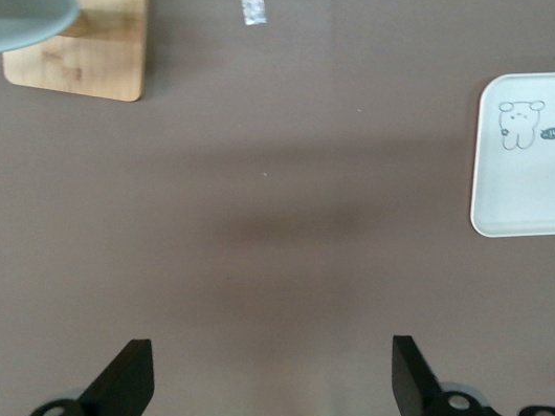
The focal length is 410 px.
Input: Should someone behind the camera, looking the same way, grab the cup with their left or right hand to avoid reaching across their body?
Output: Left
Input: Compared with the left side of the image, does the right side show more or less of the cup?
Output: Less
